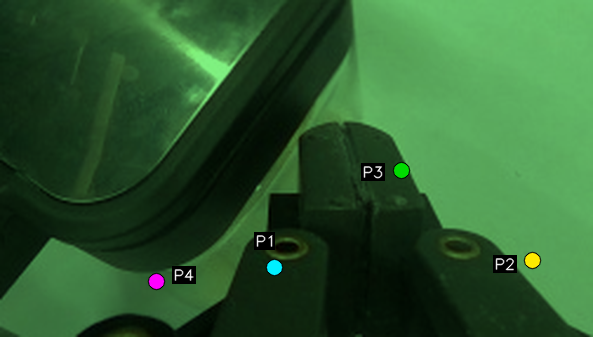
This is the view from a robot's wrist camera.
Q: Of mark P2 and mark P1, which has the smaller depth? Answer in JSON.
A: {"estimate": "mark P1"}
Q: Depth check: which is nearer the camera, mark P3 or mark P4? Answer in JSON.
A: {"estimate": "mark P3"}
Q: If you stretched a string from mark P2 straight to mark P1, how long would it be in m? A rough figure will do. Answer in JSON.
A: {"estimate_m": 0.10}
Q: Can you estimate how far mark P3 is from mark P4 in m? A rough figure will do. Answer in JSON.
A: {"estimate_m": 0.10}
